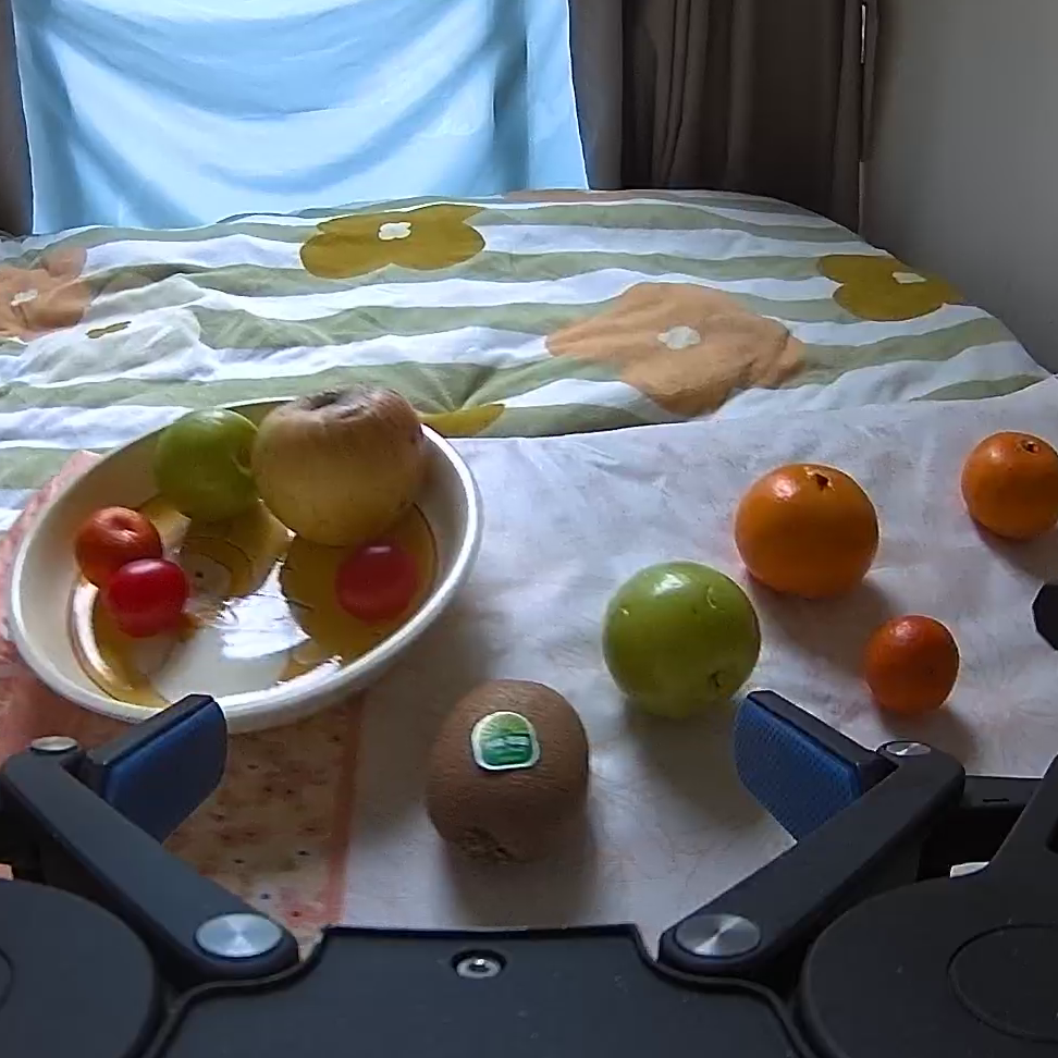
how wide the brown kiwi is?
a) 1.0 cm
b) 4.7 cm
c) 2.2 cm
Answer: b
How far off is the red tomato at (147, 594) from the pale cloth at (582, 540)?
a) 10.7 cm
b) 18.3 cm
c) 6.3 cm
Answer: b
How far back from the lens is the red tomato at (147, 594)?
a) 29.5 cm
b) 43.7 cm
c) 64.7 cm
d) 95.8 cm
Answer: a
